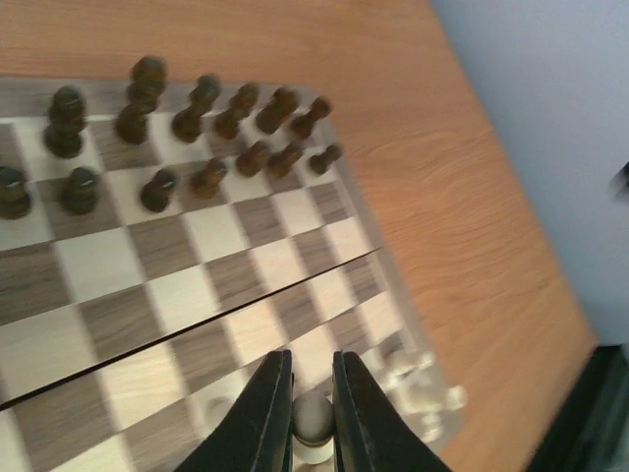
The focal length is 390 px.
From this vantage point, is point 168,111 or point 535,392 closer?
point 168,111

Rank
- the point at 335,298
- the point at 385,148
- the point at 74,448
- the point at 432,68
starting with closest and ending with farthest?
the point at 74,448 < the point at 335,298 < the point at 385,148 < the point at 432,68

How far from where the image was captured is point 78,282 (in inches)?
6.64

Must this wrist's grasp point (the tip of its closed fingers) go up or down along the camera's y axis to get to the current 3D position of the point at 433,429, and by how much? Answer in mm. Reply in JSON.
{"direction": "down", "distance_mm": 72}

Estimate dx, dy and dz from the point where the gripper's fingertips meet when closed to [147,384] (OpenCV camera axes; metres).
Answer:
(-0.074, 0.031, 0.075)

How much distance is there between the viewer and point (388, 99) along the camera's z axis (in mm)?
417

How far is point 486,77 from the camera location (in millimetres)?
613

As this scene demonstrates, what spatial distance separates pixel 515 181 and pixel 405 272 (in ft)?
1.03

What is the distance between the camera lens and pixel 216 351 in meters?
0.19

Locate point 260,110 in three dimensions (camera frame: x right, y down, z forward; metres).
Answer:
(-0.033, -0.085, 0.256)

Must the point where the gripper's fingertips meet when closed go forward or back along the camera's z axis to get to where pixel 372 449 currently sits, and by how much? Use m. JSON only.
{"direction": "back", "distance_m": 0.042}

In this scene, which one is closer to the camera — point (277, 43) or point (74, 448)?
point (74, 448)

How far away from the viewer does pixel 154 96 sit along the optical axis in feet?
0.59

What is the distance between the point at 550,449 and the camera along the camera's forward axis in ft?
1.23

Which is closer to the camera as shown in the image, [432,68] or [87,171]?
[87,171]

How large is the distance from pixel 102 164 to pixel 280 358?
15.9 cm

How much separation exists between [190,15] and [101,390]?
0.887 feet

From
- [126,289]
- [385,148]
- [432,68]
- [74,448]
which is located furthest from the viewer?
[432,68]

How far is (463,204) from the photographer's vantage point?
43.7 centimetres

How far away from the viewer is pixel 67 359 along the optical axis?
15.7cm

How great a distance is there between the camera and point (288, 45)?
0.35 m

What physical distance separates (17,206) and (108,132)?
0.204 ft

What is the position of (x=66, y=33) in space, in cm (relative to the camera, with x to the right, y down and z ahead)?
(-14.8, -12.4, 23.0)

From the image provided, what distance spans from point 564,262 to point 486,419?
37.2cm

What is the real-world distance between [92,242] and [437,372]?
24.3 cm

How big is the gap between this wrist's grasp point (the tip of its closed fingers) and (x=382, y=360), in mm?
174

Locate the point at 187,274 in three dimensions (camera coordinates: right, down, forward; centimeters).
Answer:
(-6.4, 1.9, 19.8)
